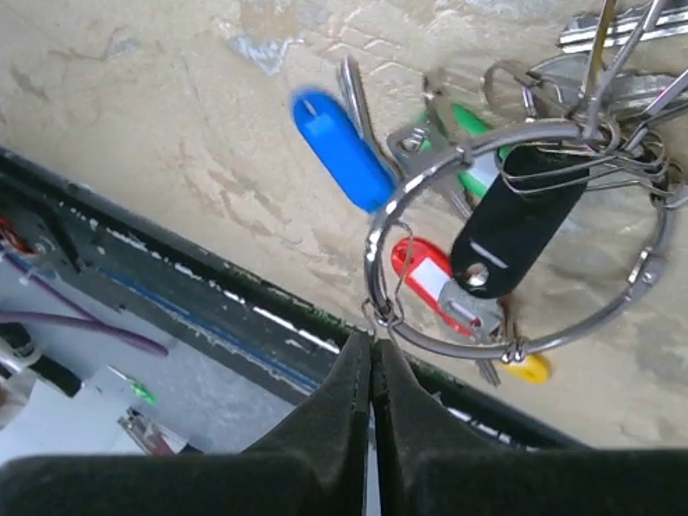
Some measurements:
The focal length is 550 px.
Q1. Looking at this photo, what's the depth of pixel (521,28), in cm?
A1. 12.5 cm

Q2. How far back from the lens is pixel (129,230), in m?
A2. 0.342 m

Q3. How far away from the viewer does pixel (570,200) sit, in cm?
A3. 13.8 cm

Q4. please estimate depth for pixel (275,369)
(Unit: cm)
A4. 36.3 cm

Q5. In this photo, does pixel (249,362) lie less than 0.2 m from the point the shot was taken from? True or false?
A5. false

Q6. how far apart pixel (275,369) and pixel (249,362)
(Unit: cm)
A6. 2.6 cm

